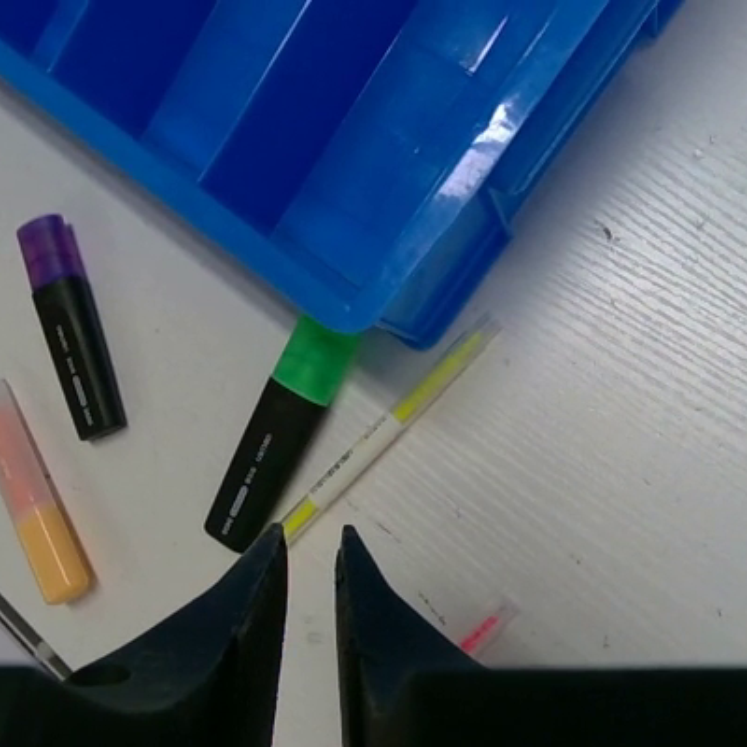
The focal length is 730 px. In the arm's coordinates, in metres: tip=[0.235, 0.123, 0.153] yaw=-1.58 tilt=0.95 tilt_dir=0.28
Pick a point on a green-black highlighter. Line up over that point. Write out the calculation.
Green-black highlighter: pixel (307, 381)
Where the gripper would land: (461, 506)
Error right in the picture ~ -0.058 m
Error up in the picture ~ 0.048 m
Picture right, in the arm's axes = (cos(yaw), sin(yaw)) = (cos(-1.58), sin(-1.58)) = (-0.009, -1.000)
Picture up, in the arm's axes = (-sin(yaw), cos(yaw)) = (1.000, -0.009)
Move = error right * picture right + error up * picture up = -0.058 * (-0.009, -1.000) + 0.048 * (1.000, -0.009) = (0.049, 0.058) m
Target = tip + move = (0.235, 0.123) + (0.049, 0.058) = (0.284, 0.181) m
Distance to move = sqrt(0.049**2 + 0.058**2) = 0.076 m
Lined up before the move (within 0.02 m)? 0.076 >= 0.02, so no
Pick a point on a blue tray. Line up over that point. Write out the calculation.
Blue tray: pixel (361, 144)
Where the gripper would land: (461, 506)
Error right in the picture ~ -0.039 m
Error up in the picture ~ 0.143 m
Picture right, in the arm's axes = (cos(yaw), sin(yaw)) = (cos(-1.58), sin(-1.58)) = (-0.009, -1.000)
Picture up, in the arm's axes = (-sin(yaw), cos(yaw)) = (1.000, -0.009)
Move = error right * picture right + error up * picture up = -0.039 * (-0.009, -1.000) + 0.143 * (1.000, -0.009) = (0.143, 0.038) m
Target = tip + move = (0.235, 0.123) + (0.143, 0.038) = (0.378, 0.161) m
Distance to move = sqrt(0.143**2 + 0.038**2) = 0.148 m
Lined up before the move (within 0.02 m)? 0.148 >= 0.02, so no
